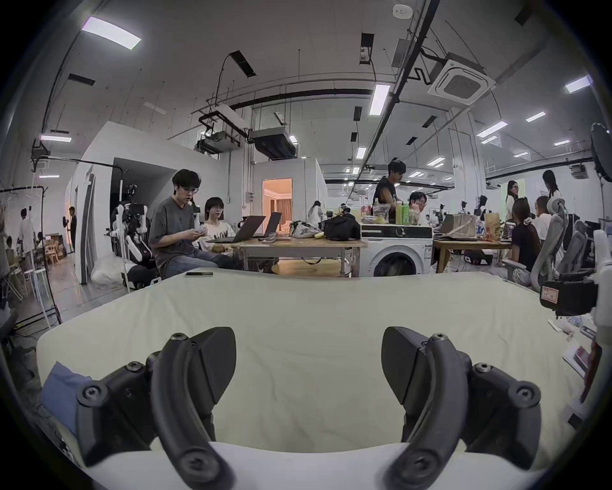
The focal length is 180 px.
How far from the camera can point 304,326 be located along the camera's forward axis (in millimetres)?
486

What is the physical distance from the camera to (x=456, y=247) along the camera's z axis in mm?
1094

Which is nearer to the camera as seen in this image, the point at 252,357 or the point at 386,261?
the point at 252,357

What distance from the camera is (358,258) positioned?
4.244 ft

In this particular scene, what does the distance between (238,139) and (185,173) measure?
205.23 inches

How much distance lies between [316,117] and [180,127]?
5.009 metres

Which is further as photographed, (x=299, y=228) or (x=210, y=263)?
(x=299, y=228)

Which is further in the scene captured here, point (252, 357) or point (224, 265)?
point (224, 265)

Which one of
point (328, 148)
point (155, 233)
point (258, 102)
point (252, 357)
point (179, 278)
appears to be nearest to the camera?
point (252, 357)

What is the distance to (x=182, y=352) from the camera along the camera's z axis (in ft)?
0.211

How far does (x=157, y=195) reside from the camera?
374.4 cm

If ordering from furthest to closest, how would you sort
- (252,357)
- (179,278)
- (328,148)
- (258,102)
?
(328,148), (258,102), (179,278), (252,357)

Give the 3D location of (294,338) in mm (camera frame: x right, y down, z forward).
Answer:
(-30, 239, 425)

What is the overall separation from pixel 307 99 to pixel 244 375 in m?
6.891

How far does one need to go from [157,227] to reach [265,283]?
3.220 feet

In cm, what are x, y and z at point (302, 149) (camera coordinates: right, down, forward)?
(-15.5, -449.2, 772.4)

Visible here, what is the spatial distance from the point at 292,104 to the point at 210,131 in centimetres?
292.7

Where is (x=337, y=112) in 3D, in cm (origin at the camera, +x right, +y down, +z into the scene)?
(119.4, -511.6, 570.2)

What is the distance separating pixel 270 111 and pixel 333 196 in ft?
15.096

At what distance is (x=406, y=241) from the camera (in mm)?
1190

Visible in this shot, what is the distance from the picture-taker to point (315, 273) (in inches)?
58.53

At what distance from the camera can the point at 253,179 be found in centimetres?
611.7

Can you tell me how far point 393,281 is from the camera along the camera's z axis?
0.856 m
